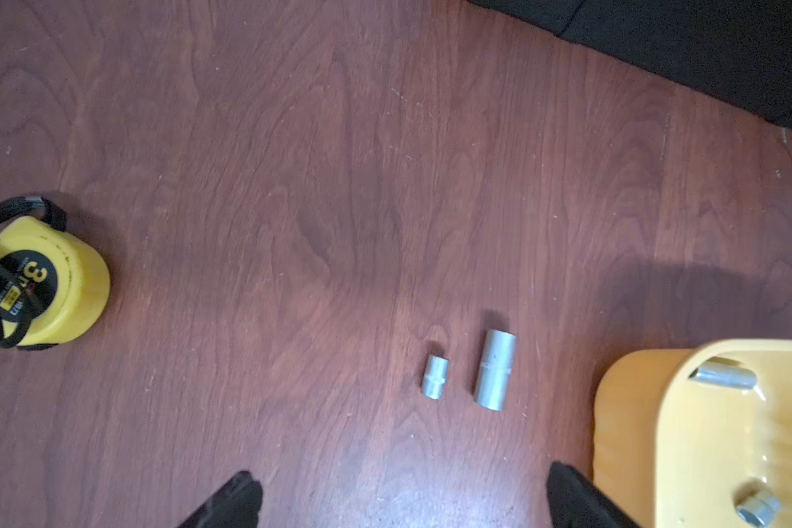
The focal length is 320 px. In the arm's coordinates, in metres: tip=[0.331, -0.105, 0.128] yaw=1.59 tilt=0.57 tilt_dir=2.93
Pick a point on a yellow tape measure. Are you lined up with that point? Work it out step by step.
Yellow tape measure: at (30, 284)
Where the gripper would land: (383, 392)
Offset right in the image ≈ -0.179 m
Offset up in the image ≈ 0.061 m
Image right, in the arm's axes = (cos(yaw), sin(yaw)) = (cos(1.59), sin(1.59)) = (-0.019, 1.000)
Image up, in the arm's axes = (-sin(yaw), cos(yaw)) = (-1.000, -0.019)
Move = offset right × image right + offset up × image up = -0.179 × (-0.019, 1.000) + 0.061 × (-1.000, -0.019) = (-0.058, -0.180) m
New position = tip + move = (0.331, -0.105) + (-0.058, -0.180) = (0.273, -0.285) m
Length of the move = √((-0.058)² + (-0.180)²) = 0.189 m
Lined up (within 0.02 m)? 0.189 ≥ 0.02, so no
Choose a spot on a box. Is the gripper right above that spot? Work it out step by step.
Box: at (625, 423)
Where the gripper would land: (383, 392)
Offset right in the image ≈ 0.139 m
Offset up in the image ≈ -0.014 m
Image right, in the arm's axes = (cos(yaw), sin(yaw)) = (cos(1.59), sin(1.59)) = (-0.019, 1.000)
Image up, in the arm's axes = (-sin(yaw), cos(yaw)) = (-1.000, -0.019)
Move = offset right × image right + offset up × image up = 0.139 × (-0.019, 1.000) + (-0.014) × (-1.000, -0.019) = (0.011, 0.139) m
New position = tip + move = (0.331, -0.105) + (0.011, 0.139) = (0.342, 0.034) m
Length of the move = √(0.011² + 0.139²) = 0.139 m
Lined up (within 0.02 m)? 0.139 ≥ 0.02, so no
